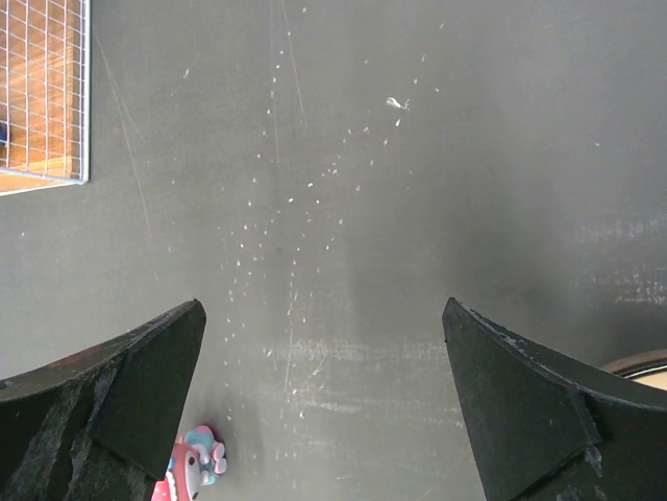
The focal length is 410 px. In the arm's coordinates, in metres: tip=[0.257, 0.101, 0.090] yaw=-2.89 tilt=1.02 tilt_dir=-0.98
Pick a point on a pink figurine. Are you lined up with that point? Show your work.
Pink figurine: at (198, 461)
Spot straight below the gripper: (393, 300)
Error right in the picture ≈ -0.117 m
Error up in the picture ≈ -0.101 m
Picture right, in the arm's axes = (cos(yaw), sin(yaw)) = (cos(-2.89), sin(-2.89)) = (-0.969, -0.249)
Picture up, in the arm's axes = (-sin(yaw), cos(yaw)) = (0.249, -0.969)
Move = error right × picture right + error up × picture up = -0.117 × (-0.969, -0.249) + (-0.101) × (0.249, -0.969) = (0.088, 0.127) m
Goal = tip + move = (0.257, 0.101) + (0.088, 0.127) = (0.345, 0.228) m
Length of the move = √(0.088² + 0.127²) = 0.155 m
Lined up (within 0.02 m)? 0.155 ≥ 0.02, so no
